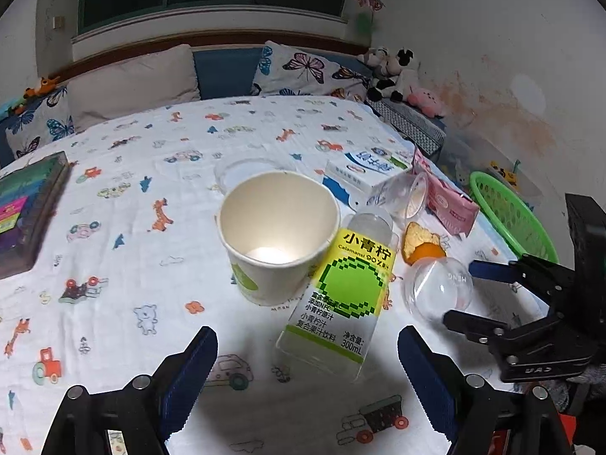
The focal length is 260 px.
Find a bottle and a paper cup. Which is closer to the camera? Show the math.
Bottle: pixel (344, 298), depth ~ 16.4 cm
Paper cup: pixel (277, 235), depth ~ 20.2 cm
Compare the depths: 16.4 < 20.2
Answer: bottle
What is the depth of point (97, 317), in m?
0.161
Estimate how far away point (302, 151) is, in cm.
35.4
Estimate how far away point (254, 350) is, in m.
0.176
